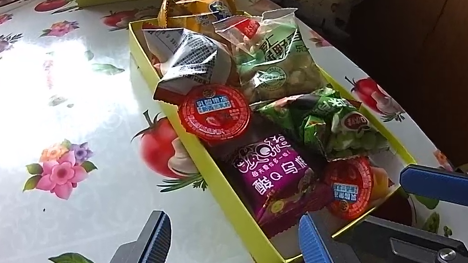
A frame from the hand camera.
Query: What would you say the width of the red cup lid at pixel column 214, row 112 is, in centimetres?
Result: about 4.8 centimetres
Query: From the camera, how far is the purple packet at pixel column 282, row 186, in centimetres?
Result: about 16.7 centimetres
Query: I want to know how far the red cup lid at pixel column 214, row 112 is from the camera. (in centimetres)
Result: about 18.7 centimetres
